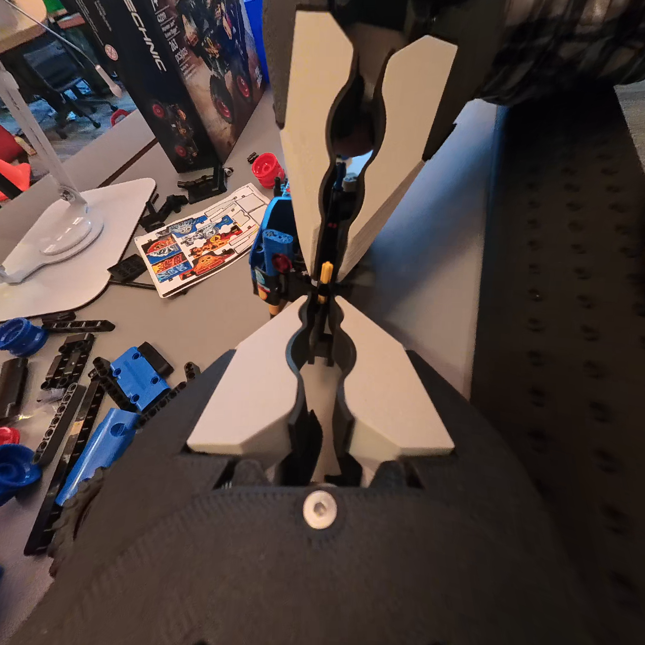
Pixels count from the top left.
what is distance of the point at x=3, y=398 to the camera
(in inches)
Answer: 8.1 inches
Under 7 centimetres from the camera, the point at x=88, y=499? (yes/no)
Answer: No
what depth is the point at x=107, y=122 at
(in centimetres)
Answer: 286.5 centimetres
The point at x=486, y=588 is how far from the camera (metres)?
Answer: 0.041 metres
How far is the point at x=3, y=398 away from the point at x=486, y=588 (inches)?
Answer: 12.5 inches
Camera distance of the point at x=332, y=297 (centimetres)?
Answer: 12.6 centimetres
